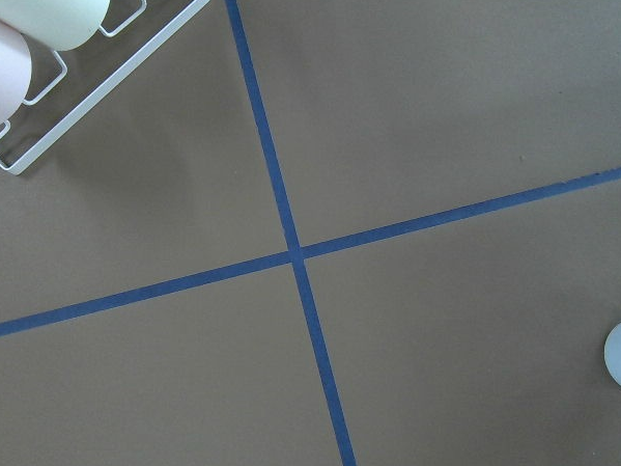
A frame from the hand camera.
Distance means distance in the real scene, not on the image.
The estimated distance from point [23, 348] to point [258, 206] is 8.4 in.
The camera sees point [355, 203] at a depth of 15.7 in.
The range from the camera to point [521, 314] is 15.4 in.
The distance between the lens and point [27, 290] is 14.8 in.
The z-distance from the camera to point [258, 206] is 15.6 in.
From point [27, 290] to point [355, 203] it is 10.6 in.
